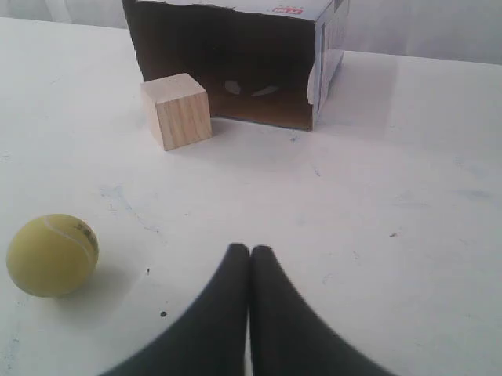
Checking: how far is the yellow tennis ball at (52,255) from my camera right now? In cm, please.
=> 26.0 cm
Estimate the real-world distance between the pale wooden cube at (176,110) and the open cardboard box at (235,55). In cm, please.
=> 9.5 cm
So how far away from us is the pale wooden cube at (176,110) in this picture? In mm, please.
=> 423 mm
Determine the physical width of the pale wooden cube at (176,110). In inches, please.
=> 2.8 in
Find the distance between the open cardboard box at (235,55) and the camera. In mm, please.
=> 446 mm
